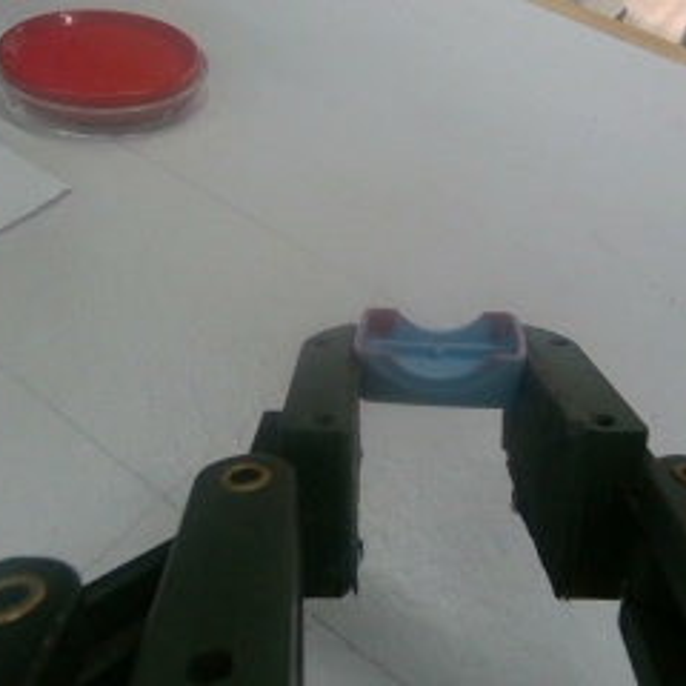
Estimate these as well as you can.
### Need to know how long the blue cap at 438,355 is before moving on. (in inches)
around 0.9 in

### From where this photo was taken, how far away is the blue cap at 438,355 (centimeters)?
around 8.3 cm

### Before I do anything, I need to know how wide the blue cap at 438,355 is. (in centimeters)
around 1.0 cm

